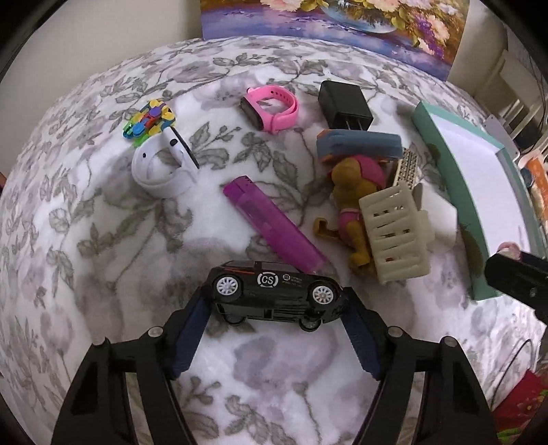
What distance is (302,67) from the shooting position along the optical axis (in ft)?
0.67

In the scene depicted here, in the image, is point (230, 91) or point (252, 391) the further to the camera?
point (230, 91)

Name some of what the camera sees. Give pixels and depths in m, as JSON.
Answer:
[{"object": "black toy car", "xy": [274, 295], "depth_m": 0.093}]

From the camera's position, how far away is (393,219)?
9.7cm

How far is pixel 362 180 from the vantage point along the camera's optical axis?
0.12m

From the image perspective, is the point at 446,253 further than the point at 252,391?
Yes

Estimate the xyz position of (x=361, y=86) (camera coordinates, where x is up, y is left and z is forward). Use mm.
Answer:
(201, -119, 213)

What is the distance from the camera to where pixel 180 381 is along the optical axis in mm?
101

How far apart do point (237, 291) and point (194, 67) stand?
0.31m

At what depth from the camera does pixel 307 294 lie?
9.4 centimetres

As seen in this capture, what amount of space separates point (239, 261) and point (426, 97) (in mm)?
399

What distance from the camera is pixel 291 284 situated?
0.316ft

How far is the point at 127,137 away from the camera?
0.469 ft

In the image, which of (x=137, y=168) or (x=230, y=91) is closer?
(x=137, y=168)

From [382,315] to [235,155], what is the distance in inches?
6.36

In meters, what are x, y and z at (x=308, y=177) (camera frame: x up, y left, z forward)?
(0.044, -0.027, 0.154)

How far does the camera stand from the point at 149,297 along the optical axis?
0.387ft

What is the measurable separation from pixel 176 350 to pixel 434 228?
6.63 inches
